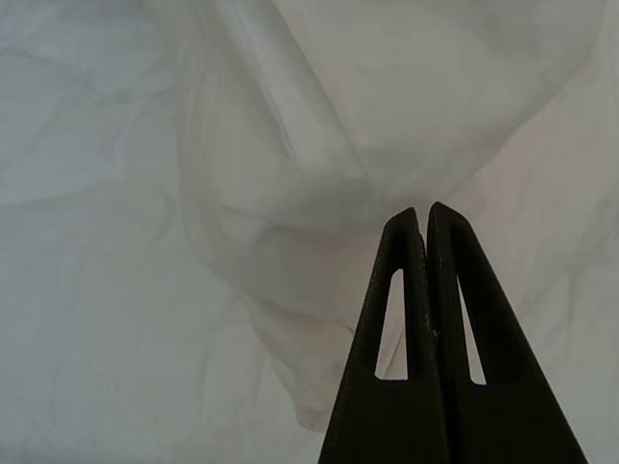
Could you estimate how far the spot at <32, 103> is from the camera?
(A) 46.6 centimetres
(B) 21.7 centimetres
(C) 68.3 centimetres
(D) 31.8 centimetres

A

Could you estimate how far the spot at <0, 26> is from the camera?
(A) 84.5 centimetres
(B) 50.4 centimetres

B

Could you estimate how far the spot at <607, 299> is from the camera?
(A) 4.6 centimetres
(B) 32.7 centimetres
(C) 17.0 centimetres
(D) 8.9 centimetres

B

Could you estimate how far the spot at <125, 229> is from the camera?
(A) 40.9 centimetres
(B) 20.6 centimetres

A

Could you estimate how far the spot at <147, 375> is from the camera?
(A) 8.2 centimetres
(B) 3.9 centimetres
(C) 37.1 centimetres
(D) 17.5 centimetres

C

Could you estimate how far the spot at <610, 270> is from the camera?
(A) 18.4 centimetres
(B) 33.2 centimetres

B

